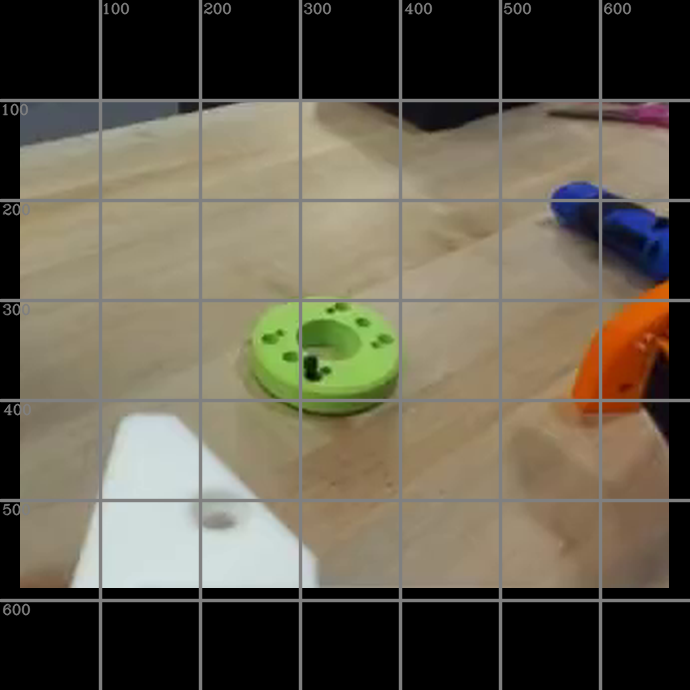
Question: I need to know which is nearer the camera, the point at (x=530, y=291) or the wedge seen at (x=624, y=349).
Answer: wedge seen at (x=624, y=349)

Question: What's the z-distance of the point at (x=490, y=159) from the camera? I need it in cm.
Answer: 71.0

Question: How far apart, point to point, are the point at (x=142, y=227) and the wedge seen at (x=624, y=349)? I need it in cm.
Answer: 34.0

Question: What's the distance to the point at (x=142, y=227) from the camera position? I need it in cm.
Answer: 53.3

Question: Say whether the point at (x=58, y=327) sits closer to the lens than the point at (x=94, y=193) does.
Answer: yes

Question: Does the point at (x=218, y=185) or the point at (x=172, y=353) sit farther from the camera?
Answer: point at (x=218, y=185)

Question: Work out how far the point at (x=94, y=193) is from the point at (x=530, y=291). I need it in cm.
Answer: 34.1

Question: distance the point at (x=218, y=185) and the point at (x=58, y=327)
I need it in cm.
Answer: 21.7

